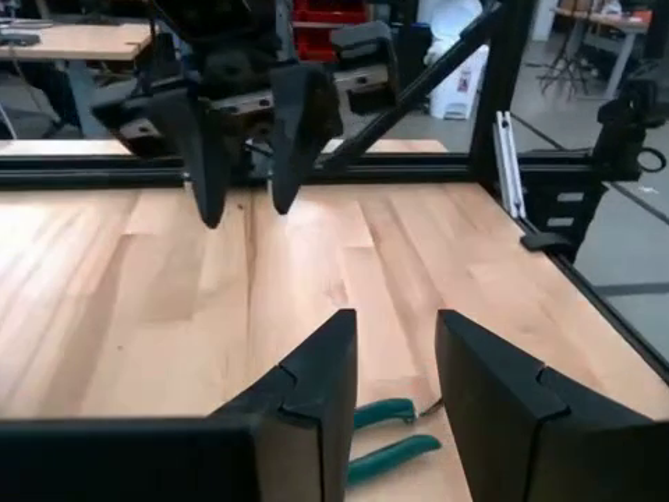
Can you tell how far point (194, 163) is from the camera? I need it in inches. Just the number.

10.0

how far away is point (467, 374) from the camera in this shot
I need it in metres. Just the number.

0.080

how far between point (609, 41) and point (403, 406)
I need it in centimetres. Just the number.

571.0

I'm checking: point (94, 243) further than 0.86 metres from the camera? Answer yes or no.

No

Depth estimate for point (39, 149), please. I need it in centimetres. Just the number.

68.8

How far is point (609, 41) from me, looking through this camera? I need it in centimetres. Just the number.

464.0

